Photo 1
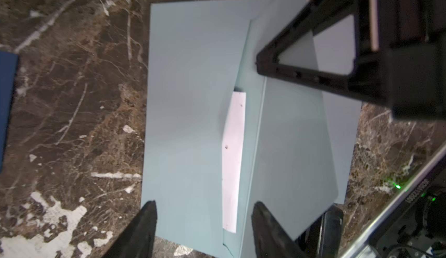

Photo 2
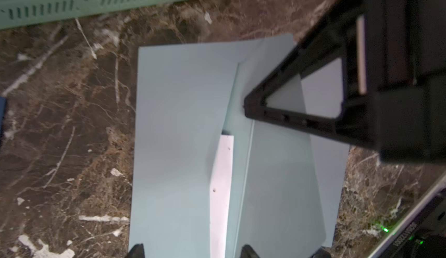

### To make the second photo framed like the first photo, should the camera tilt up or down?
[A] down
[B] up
[A]

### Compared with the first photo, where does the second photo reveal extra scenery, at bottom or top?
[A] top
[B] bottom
[A]

